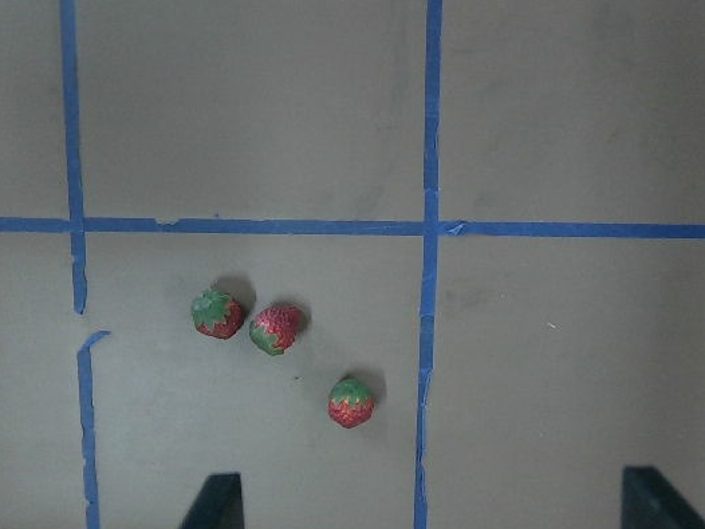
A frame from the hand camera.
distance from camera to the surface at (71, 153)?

43.0 cm

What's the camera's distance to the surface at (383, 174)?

42.4 cm

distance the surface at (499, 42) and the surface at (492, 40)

0.5 cm

